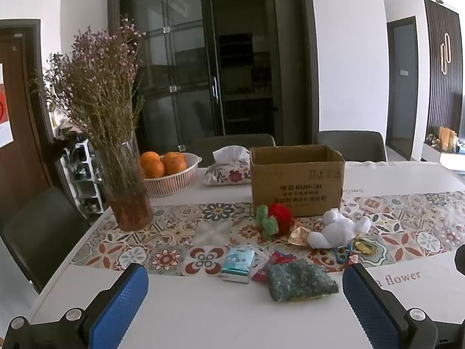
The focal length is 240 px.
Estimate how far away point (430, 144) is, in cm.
217.9
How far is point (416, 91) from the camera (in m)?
2.339
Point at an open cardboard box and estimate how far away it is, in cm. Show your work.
Location: (296, 182)
Opposite edges: (250, 183), (344, 179)
Apparent size = √((344 − 250)² + (183 − 179)²) = 94 px
Real size ≈ 23.4 cm
Distance = focal length × real size / apparent size = 240 × 23.4 / 94 = 59.7 cm
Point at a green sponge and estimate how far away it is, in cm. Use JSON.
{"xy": [300, 280], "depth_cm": 39.7}
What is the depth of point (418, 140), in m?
2.482
